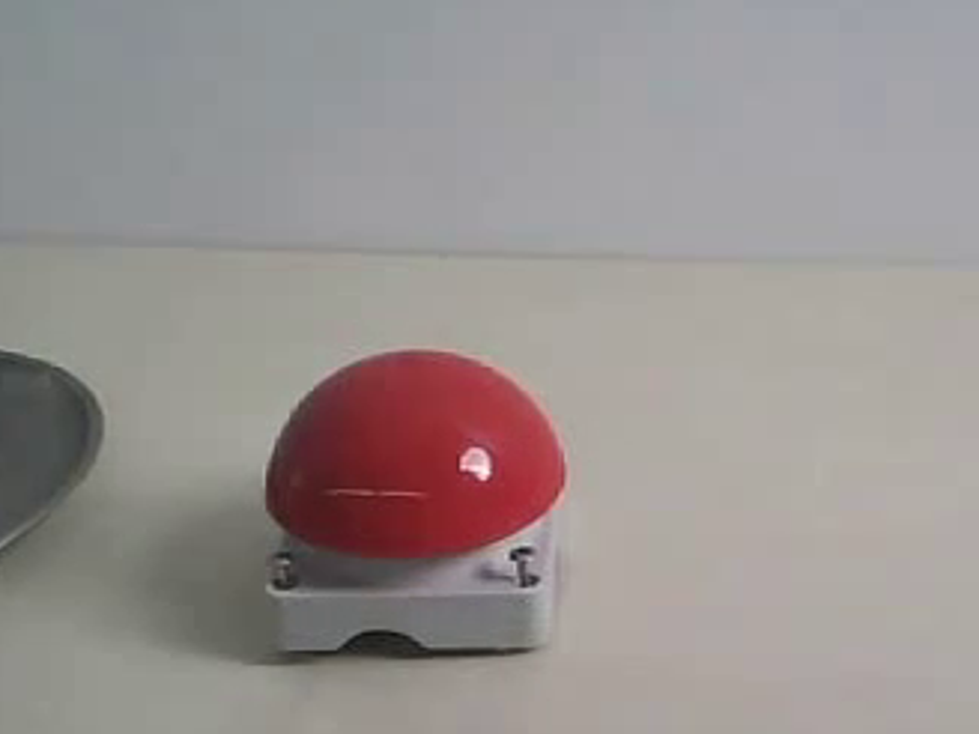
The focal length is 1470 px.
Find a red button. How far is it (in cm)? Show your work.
Pixel: (413, 455)
Opposite edges: (276, 453), (559, 453)
Size in pixels = 559 - 276 = 283 px
Real size ~ 8.1 cm
Depth = focal length * real size / size in pixels = 1470 * 8.1 / 283 = 42.1 cm
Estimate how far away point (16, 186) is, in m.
0.711
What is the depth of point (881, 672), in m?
0.433
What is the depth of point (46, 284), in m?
0.680
